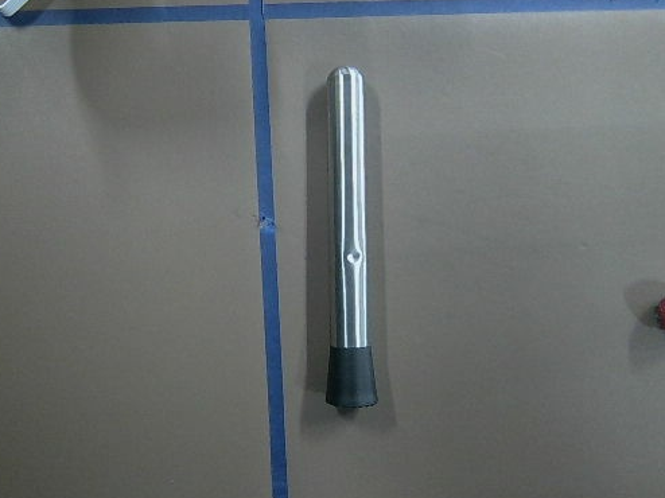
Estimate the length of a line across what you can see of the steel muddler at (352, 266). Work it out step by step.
Actual size ~ 20.6 cm
Opposite edges: (352, 67), (352, 408)
Size in the image = 408 - 67 = 341 px
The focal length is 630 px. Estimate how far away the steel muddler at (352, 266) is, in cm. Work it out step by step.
Depth = focal length * actual size / size in the image = 630 * 20.6 / 341 = 38.1 cm
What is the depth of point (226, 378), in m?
0.39
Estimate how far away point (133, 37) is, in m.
0.39
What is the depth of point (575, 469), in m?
0.41
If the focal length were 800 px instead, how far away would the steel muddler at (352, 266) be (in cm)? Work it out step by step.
Depth = focal length * actual size / size in the image = 800 * 20.6 / 341 = 48.3 cm
